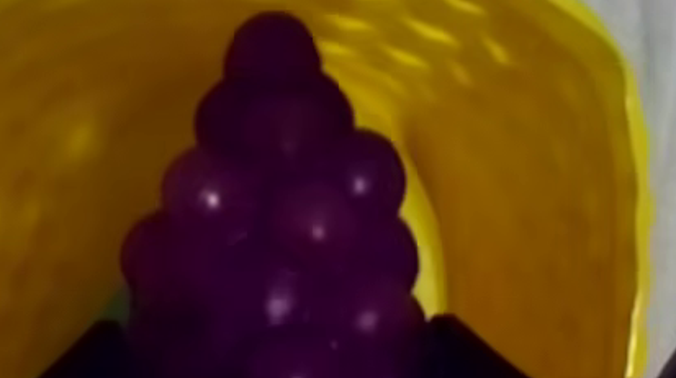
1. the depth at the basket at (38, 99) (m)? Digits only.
0.177
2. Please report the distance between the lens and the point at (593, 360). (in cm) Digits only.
17.2
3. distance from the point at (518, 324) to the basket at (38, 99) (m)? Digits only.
0.172
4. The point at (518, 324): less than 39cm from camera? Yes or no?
yes
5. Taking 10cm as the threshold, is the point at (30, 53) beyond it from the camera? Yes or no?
yes
